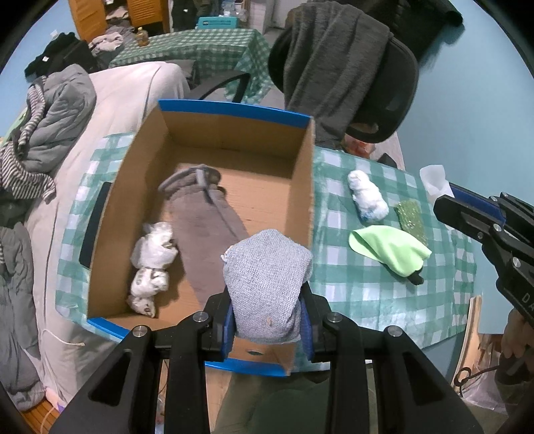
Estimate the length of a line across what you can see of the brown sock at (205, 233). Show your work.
Actual span ≈ 9.3 cm
Endpoints: (176, 243), (242, 222)
Apparent span = sqrt((242 - 176)^2 + (243 - 222)^2) = 69 px
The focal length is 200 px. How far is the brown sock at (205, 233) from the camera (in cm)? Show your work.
Depth = focal length * actual span / apparent span = 200 * 9.3 / 69 = 27.0 cm
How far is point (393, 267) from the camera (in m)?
0.30
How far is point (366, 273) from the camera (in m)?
0.31
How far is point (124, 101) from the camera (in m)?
0.64
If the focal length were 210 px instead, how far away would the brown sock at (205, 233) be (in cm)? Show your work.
Depth = focal length * actual span / apparent span = 210 * 9.3 / 69 = 28.3 cm
